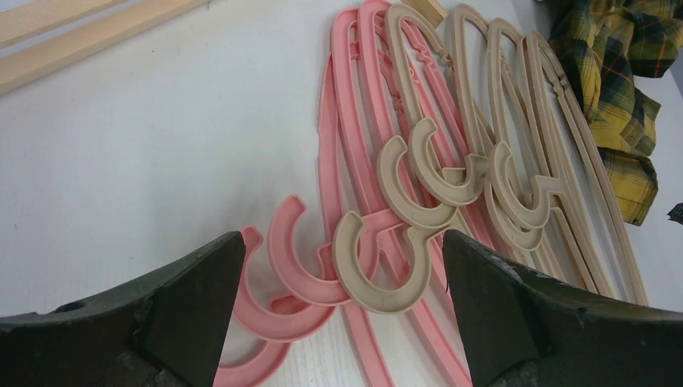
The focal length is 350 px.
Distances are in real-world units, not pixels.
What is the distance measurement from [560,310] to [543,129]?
0.361 metres

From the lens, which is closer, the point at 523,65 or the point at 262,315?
the point at 262,315

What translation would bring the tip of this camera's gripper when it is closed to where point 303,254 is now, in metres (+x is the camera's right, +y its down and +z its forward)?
(-0.029, 0.024, 0.100)

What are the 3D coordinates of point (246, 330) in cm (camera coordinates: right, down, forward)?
(-5.9, 8.0, 20.4)

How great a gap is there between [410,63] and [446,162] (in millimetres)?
107

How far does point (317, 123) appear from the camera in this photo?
0.940 ft

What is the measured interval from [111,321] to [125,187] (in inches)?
7.11

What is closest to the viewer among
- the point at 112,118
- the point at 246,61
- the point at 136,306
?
the point at 136,306

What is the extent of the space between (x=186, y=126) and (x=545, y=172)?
34.4cm

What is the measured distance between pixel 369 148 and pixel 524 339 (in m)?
0.217

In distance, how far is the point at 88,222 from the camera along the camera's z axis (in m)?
0.204

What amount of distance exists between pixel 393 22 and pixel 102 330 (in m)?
0.346

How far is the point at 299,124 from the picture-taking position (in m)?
0.280

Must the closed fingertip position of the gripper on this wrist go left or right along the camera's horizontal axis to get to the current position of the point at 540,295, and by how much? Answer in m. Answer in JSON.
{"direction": "right", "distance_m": 0.047}

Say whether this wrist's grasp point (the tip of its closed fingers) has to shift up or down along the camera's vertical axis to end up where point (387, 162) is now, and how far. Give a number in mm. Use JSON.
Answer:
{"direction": "up", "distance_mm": 43}

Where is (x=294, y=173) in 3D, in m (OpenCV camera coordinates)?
(-0.040, -0.016, 0.266)

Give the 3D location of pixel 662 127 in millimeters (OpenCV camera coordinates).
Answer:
(488, -103, 534)

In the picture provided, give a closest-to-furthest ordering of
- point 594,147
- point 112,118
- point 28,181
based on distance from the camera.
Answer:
point 28,181 → point 112,118 → point 594,147

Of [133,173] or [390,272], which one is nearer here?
[133,173]

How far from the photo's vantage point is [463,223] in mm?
287

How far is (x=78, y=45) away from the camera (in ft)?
0.713

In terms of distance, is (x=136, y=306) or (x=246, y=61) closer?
(x=136, y=306)

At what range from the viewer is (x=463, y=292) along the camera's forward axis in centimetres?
12.4

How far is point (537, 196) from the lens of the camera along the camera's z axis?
32.4 centimetres

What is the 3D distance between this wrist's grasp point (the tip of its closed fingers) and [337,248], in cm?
7.7

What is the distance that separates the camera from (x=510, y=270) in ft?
0.321

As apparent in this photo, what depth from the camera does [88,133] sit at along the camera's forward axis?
0.217m
